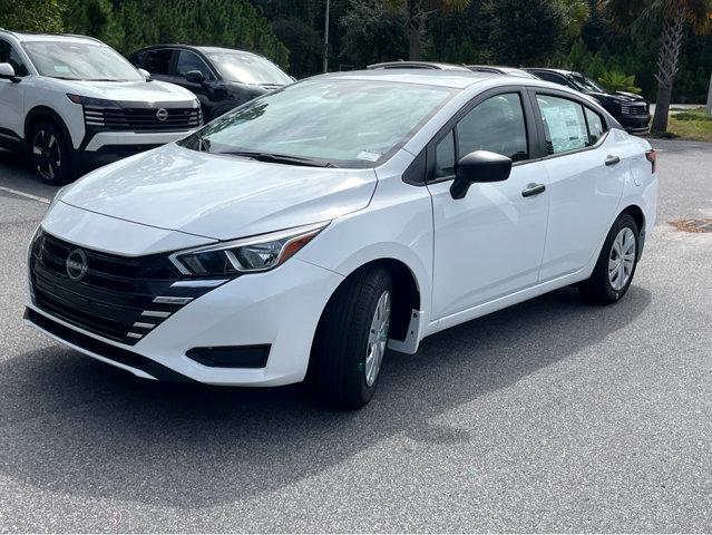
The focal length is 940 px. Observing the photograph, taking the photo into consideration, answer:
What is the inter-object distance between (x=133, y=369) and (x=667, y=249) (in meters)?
6.45

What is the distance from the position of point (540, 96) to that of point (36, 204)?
19.2ft

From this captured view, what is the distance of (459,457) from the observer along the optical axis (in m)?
4.16

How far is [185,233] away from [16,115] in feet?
26.5

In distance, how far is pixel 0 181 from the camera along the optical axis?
11.1m

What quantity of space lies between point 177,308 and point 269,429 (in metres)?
0.76

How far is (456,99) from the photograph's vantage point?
17.2 feet

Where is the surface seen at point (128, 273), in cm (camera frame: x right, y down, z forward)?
(-97, 3, 403)

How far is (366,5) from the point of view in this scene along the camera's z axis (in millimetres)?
45656

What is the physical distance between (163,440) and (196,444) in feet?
0.49

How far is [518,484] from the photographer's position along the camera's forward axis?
12.9ft

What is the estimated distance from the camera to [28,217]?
354 inches

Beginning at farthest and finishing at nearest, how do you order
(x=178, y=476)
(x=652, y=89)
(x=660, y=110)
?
(x=652, y=89) → (x=660, y=110) → (x=178, y=476)

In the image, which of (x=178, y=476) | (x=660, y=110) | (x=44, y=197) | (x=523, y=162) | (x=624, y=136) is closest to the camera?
(x=178, y=476)

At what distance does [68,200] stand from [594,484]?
110 inches

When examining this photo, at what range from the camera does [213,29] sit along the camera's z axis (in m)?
23.7

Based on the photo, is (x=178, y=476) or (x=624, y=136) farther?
(x=624, y=136)

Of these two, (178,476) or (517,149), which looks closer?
(178,476)

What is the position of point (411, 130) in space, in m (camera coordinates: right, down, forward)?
(0.30, -0.73, 5.02)

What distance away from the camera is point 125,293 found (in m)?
4.03

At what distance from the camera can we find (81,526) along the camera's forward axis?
3369 millimetres

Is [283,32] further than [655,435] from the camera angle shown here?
Yes

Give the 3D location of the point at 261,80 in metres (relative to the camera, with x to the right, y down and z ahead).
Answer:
(-1.43, -2.81, 14.18)
